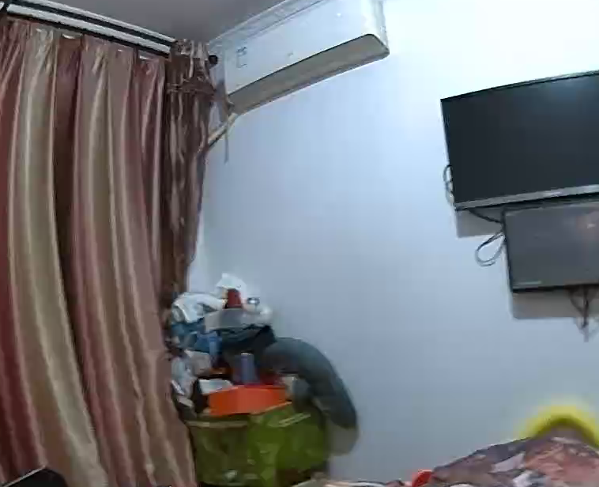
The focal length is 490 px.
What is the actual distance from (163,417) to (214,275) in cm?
81.6

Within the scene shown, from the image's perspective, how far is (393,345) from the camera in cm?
186.0

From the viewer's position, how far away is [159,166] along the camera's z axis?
2321 mm

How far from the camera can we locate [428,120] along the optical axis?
1.827 metres

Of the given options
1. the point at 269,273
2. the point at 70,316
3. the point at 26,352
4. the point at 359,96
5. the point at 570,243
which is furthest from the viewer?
the point at 269,273

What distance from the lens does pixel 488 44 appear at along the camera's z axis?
5.555ft

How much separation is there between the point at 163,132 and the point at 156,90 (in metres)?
0.230

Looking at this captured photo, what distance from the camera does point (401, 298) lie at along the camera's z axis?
6.074ft

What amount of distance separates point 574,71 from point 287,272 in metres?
1.461

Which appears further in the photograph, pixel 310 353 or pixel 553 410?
pixel 310 353

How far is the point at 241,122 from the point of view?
2.454 meters

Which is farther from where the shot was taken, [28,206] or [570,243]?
[28,206]

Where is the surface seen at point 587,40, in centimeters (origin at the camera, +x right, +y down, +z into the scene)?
(99.0, -81.0, 145.9)

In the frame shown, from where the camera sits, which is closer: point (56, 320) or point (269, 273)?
point (56, 320)

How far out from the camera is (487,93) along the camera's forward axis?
162.5 cm

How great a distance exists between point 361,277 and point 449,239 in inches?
15.74

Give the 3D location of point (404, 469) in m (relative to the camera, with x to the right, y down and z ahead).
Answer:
(0.414, 0.912, 1.790)

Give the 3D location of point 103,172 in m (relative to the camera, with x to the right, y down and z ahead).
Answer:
(-0.871, -0.342, 2.033)

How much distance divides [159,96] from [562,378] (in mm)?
2236

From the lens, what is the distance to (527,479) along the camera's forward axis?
0.779 m

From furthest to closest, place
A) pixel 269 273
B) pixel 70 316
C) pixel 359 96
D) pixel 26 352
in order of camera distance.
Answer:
1. pixel 269 273
2. pixel 359 96
3. pixel 70 316
4. pixel 26 352

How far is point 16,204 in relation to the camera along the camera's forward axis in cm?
166.2

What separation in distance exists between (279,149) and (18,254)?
48.81 inches
